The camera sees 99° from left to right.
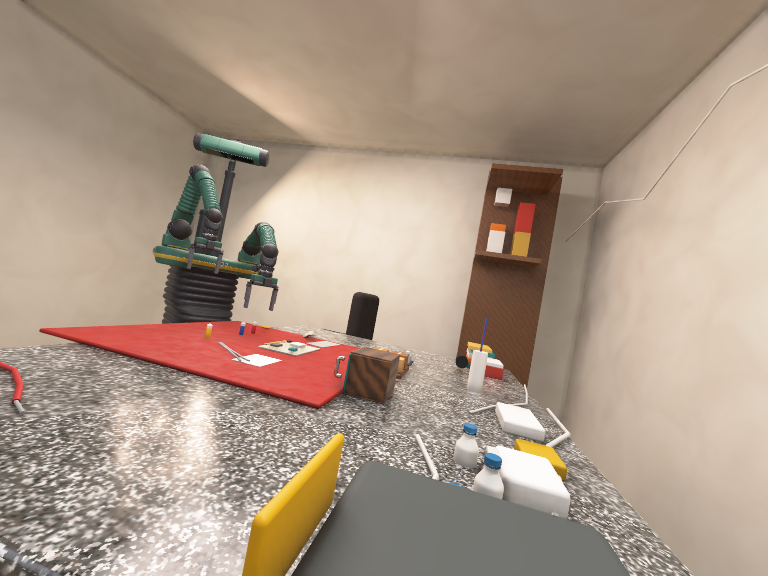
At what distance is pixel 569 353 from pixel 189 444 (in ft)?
10.339

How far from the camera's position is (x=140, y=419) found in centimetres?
56.7

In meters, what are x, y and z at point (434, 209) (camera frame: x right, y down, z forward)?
(0.509, -0.791, 3.311)

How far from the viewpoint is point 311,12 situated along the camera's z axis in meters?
1.883

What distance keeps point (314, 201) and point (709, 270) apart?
10.500ft

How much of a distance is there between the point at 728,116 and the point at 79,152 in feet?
14.025

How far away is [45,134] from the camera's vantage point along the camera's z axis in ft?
8.082

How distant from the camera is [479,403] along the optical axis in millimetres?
1082

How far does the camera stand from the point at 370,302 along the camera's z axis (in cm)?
241.5

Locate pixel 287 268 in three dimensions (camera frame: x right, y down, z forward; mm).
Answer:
(-1062, -215, 3616)

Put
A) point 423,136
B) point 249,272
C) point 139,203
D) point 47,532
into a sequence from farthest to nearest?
point 139,203 → point 423,136 → point 249,272 → point 47,532

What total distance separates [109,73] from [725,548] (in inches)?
188.51

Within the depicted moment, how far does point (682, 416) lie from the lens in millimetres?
1492

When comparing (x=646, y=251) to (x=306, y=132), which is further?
(x=306, y=132)

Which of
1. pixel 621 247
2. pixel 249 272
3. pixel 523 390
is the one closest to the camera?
pixel 523 390

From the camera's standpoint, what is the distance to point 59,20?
2.354 metres

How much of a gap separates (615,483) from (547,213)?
1.969 meters

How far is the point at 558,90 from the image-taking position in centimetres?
213.6

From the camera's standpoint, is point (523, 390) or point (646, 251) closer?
point (523, 390)

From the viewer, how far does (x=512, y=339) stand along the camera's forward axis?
2.764 meters

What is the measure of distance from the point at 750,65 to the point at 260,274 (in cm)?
237.3

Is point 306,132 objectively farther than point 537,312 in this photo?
Yes

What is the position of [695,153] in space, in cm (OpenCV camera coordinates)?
(164.0, -70.8, 173.0)
